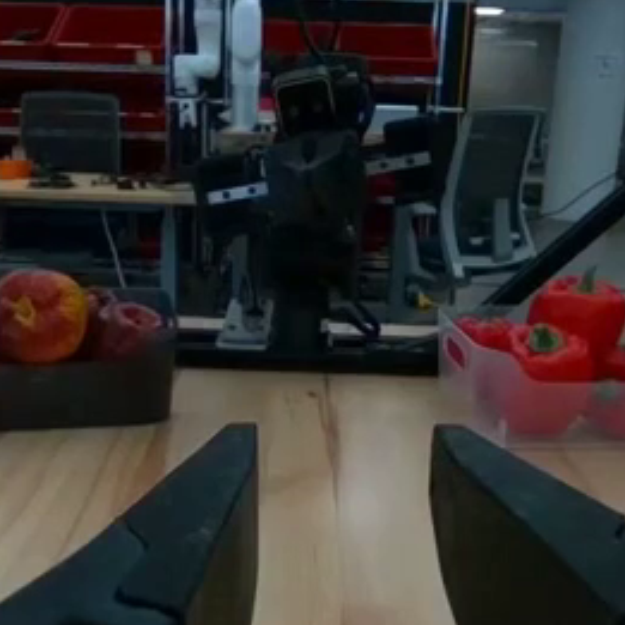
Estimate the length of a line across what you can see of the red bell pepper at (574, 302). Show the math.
Physical size ~ 7.0 cm
Edge pixels: (544, 287), (623, 327)
Size in pixels = sqrt((623 - 544)**2 + (327 - 287)**2) = 89 px
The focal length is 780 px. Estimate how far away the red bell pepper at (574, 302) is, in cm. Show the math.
Distance = focal length * physical size / size in pixels = 780 * 7.0 / 89 = 61.3 cm
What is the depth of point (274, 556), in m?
0.45
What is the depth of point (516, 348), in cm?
60.9
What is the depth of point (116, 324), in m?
0.61
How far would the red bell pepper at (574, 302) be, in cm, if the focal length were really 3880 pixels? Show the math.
Distance = focal length * physical size / size in pixels = 3880 * 7.0 / 89 = 305.2 cm
